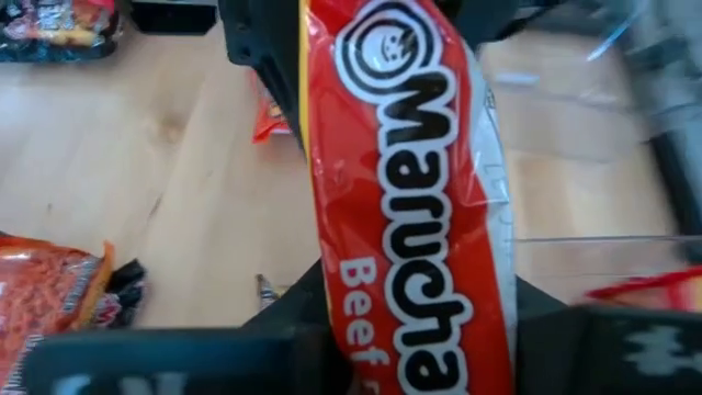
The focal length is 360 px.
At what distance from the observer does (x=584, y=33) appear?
17.27 inches

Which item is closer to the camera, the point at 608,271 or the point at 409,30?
the point at 409,30

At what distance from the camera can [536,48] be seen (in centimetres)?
42.6

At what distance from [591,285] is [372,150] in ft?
1.096

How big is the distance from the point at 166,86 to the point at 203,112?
5.4cm

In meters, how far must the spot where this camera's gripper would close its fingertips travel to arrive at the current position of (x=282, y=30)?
0.081

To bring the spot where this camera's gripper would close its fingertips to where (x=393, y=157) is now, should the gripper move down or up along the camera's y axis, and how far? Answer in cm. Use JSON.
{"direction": "up", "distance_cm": 2.5}

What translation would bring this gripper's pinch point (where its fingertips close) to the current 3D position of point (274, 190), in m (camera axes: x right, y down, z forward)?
(-0.078, -0.025, 0.217)

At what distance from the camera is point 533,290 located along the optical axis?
70 millimetres

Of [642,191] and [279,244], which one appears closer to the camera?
[279,244]

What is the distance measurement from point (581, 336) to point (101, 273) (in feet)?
0.925

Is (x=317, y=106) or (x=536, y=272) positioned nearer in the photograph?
(x=317, y=106)

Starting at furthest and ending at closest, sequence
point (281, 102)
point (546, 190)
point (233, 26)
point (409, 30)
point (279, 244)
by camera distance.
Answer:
1. point (546, 190)
2. point (279, 244)
3. point (281, 102)
4. point (233, 26)
5. point (409, 30)

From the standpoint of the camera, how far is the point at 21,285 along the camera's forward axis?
21.4cm

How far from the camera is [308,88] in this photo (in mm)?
64

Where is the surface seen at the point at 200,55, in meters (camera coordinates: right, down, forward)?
(-0.164, -0.156, 0.389)

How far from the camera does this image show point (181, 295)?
28.2cm

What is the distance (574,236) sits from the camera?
0.327 m

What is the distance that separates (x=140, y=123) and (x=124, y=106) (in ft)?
0.095

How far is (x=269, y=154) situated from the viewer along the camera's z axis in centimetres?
34.2

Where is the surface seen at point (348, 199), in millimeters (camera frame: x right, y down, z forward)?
(0, 0, 60)

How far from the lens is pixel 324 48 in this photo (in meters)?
0.063

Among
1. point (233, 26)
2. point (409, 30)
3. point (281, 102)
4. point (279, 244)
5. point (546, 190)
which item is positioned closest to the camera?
point (409, 30)

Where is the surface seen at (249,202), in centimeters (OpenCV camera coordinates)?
(-8.9, 0.4, 32.0)

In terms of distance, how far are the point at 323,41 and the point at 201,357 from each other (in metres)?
0.053

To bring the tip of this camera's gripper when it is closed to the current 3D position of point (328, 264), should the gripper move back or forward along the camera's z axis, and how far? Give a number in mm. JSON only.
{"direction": "back", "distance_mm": 48}

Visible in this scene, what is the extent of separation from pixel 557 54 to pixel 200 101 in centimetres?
41.5
